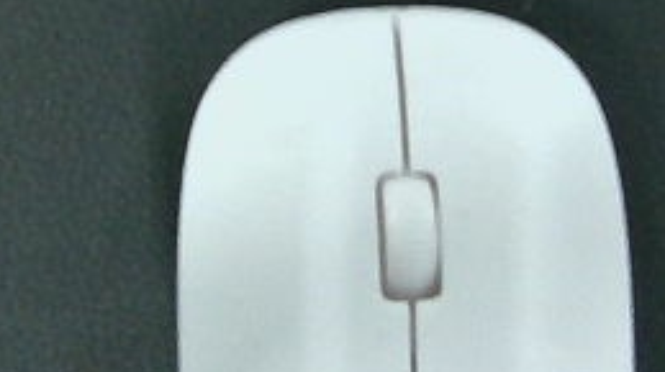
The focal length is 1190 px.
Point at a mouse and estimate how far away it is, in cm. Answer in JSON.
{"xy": [406, 262], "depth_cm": 14.6}
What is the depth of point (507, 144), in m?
0.148
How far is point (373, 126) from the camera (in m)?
0.147
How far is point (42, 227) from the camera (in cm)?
16.5
